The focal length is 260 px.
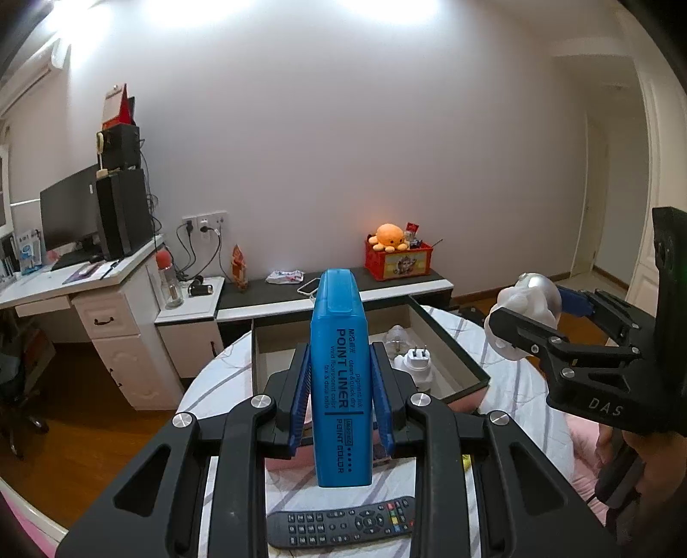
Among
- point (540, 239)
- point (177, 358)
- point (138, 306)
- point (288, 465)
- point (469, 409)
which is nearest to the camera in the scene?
point (288, 465)

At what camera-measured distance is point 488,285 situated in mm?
1879

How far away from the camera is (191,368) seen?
1085 mm

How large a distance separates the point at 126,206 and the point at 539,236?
2878 millimetres

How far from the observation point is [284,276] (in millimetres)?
1341

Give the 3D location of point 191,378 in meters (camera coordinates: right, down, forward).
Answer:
(-0.722, 0.480, 1.113)

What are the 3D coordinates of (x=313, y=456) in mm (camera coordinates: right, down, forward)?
(-23, 179, 228)

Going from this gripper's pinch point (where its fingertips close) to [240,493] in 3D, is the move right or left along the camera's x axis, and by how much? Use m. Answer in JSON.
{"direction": "left", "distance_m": 0.021}

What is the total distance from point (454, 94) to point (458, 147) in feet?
1.166

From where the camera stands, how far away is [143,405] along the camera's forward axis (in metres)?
0.930

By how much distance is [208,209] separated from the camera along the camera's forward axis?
116.6 centimetres

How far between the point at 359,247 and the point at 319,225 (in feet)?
0.859

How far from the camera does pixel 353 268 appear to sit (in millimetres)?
1497

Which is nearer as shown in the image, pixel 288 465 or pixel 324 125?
pixel 288 465

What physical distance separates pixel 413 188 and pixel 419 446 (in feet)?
4.963

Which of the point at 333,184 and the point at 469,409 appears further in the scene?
the point at 333,184

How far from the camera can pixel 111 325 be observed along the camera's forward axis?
2.410ft

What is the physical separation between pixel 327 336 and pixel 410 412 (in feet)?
0.143

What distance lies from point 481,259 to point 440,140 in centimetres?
92.4

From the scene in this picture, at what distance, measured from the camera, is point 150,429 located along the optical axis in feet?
2.813

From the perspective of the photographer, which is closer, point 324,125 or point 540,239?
point 324,125

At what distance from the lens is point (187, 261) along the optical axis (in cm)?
123.1

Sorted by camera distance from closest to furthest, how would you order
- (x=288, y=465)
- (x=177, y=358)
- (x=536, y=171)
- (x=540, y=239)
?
(x=288, y=465) < (x=177, y=358) < (x=536, y=171) < (x=540, y=239)

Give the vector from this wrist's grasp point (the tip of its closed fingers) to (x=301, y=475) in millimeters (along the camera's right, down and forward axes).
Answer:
(-37, 170, 93)

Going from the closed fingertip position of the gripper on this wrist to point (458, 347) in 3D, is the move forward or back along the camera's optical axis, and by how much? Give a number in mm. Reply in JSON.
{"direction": "forward", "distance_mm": 199}

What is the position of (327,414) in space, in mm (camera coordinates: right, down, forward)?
(-3, 49, 90)

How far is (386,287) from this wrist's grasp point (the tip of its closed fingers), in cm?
116.9
